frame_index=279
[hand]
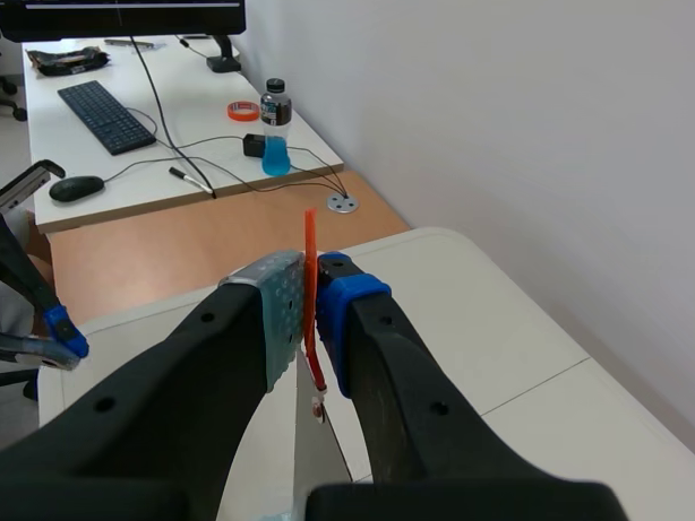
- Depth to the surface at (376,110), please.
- about 975 mm
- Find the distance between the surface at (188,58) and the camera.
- about 1518 mm
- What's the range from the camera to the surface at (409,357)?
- about 76 mm
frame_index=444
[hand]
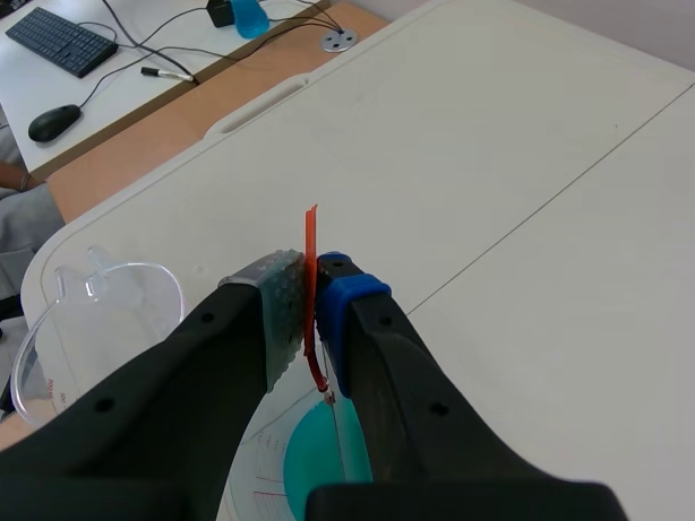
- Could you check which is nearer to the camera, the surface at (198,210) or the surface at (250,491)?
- the surface at (250,491)
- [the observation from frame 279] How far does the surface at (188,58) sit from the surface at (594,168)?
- about 1408 mm
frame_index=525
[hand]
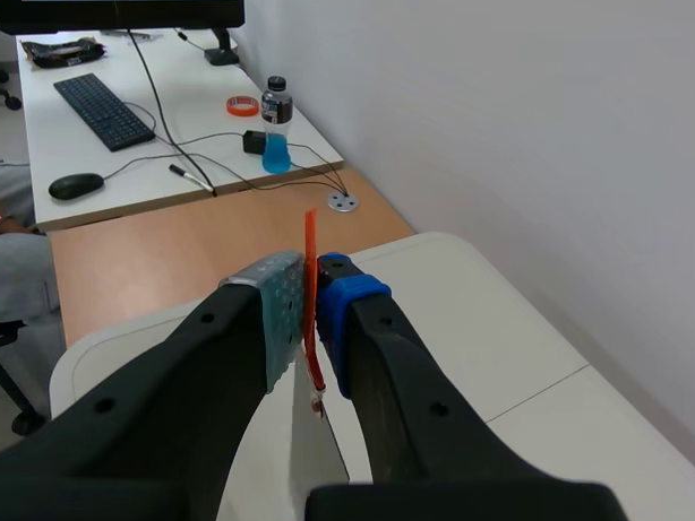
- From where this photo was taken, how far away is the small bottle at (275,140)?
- about 1024 mm
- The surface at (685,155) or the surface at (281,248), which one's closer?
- the surface at (685,155)
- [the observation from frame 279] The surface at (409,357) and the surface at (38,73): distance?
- about 1673 mm
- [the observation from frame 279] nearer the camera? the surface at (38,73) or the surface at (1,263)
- the surface at (1,263)
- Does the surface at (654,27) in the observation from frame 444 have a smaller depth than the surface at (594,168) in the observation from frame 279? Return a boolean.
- true
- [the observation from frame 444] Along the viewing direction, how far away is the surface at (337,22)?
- about 875 mm
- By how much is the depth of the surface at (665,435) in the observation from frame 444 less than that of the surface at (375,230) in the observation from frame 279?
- 734 mm
